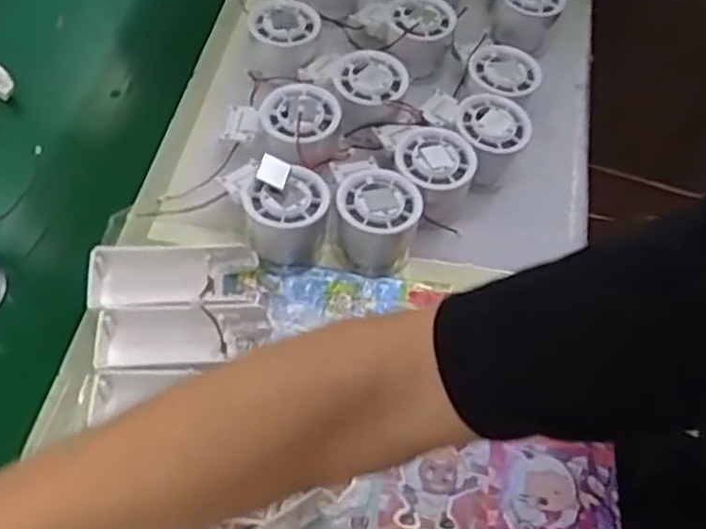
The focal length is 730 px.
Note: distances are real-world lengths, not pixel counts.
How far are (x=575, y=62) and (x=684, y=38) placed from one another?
1.430ft

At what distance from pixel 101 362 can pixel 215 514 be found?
0.615ft

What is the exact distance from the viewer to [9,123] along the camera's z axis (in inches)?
24.12

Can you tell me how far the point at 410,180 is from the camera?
0.514 m

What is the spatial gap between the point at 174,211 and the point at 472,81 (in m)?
0.254

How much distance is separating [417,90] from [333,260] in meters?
0.186

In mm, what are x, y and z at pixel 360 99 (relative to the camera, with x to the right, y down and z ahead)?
(5, -125, 551)

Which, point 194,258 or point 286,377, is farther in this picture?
point 194,258

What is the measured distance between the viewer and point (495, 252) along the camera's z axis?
541mm

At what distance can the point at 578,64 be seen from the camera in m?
0.662

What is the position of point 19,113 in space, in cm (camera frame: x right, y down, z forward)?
(-28.8, -13.0, 62.3)

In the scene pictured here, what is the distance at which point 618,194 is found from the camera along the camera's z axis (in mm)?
879

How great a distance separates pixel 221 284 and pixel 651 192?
23.37 inches

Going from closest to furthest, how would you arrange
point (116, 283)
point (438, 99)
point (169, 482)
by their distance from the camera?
1. point (169, 482)
2. point (116, 283)
3. point (438, 99)

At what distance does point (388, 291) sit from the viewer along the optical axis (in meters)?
0.519

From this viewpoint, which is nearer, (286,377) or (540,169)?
(286,377)

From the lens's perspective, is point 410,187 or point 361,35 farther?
point 361,35

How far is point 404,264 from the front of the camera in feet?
1.739

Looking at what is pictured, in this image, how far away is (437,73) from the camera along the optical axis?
0.624 metres

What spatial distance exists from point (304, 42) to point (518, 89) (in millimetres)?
172

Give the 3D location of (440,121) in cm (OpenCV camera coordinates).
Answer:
(6.8, -11.1, 56.3)

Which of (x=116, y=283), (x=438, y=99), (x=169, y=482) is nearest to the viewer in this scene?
(x=169, y=482)

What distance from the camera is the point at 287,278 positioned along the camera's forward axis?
0.517 meters
